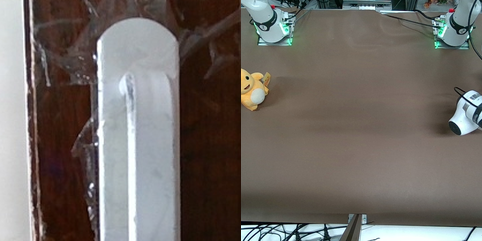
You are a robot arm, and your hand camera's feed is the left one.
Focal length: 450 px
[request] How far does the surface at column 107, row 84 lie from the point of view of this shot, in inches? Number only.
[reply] 5.8
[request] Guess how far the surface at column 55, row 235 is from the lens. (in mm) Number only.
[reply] 172
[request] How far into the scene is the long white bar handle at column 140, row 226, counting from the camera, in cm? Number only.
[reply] 13.6
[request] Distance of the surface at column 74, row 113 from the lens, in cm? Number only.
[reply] 17.0
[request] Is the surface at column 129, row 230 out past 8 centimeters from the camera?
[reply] yes
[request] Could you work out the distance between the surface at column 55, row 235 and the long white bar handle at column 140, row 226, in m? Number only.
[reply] 0.049
